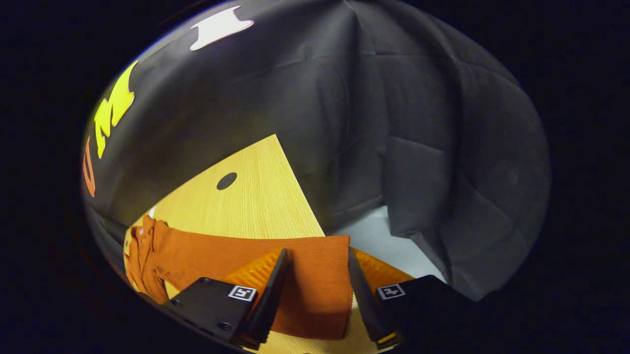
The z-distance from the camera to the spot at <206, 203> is 25.8 centimetres.
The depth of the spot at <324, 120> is 45.6 centimetres.
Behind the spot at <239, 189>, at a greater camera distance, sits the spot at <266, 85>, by 7.8 centimetres.
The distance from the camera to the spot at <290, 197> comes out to 20.8 centimetres.
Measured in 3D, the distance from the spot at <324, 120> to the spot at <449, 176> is 47.6 centimetres.
